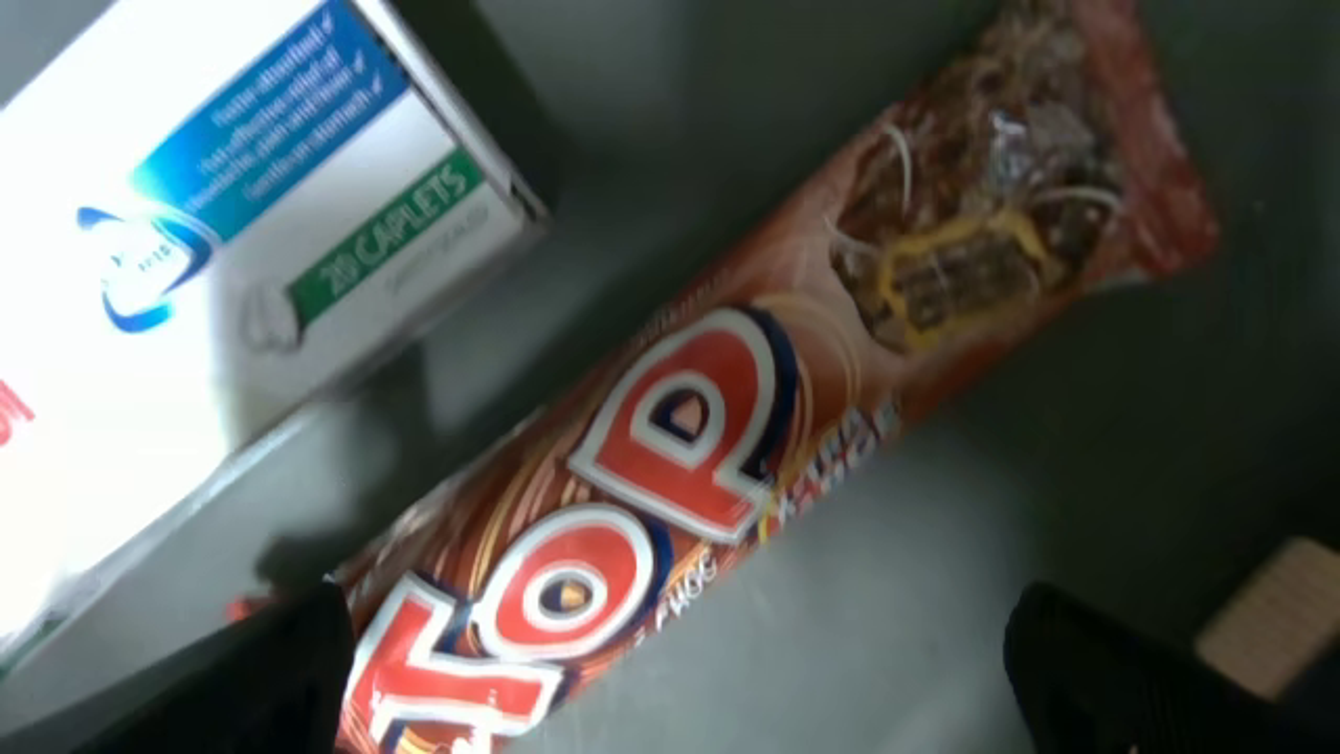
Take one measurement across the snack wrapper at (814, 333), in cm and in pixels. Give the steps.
True span ≈ 14.9 cm
Endpoints: (356, 653), (1158, 94)
Span in the image = √((1158 - 356)² + (653 - 94)²) = 978 px
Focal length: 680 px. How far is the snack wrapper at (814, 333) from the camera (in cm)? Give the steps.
Depth = focal length · true span / span in the image = 680 · 14.9 / 978 = 10.4 cm
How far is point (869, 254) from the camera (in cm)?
10.1
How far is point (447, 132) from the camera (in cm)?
8.9
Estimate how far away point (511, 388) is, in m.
0.119
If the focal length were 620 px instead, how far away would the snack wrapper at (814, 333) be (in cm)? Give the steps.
Depth = focal length · true span / span in the image = 620 · 14.9 / 978 = 9.4 cm
